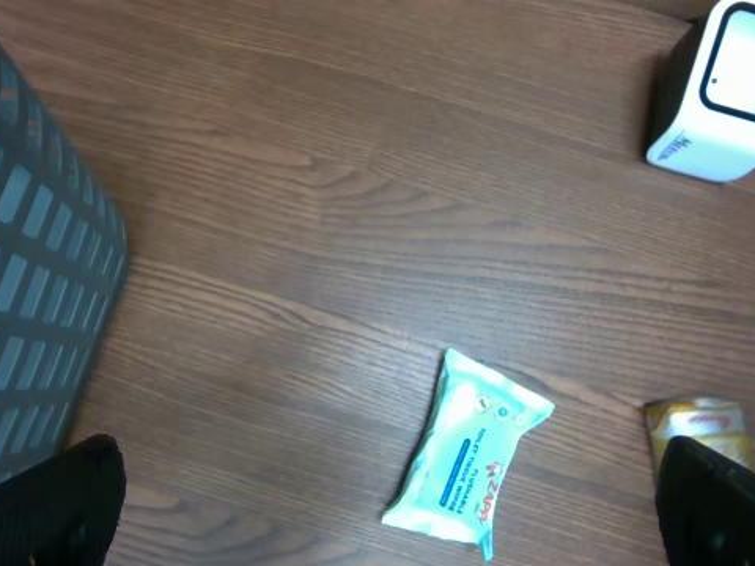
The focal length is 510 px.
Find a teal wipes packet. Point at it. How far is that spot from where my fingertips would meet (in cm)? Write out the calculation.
Where the fingertips would meet: pixel (378, 465), depth ≈ 9.5 cm
Teal wipes packet: pixel (486, 409), depth ≈ 37.3 cm
Forward = object depth - fingertip depth = 37.3 - 9.5 = 27.8 cm
Right of the fingertips ≈ 7.6 cm
Down from the fingertips ≈ 5.7 cm
Total distance = √(forward² + right² + down²) = √(27.8² + 7.6² + 5.7²) = 29.4 cm
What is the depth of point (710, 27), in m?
0.401
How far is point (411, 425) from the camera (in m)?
0.392
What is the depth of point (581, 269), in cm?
43.1
